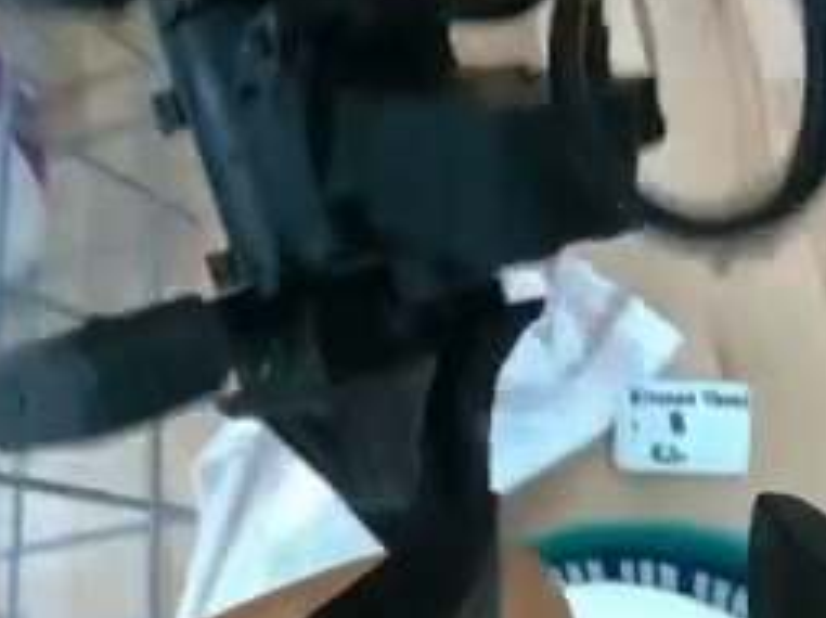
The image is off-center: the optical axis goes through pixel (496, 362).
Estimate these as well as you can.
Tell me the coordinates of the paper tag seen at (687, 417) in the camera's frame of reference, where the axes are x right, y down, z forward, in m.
(0.072, 0.021, 0.395)
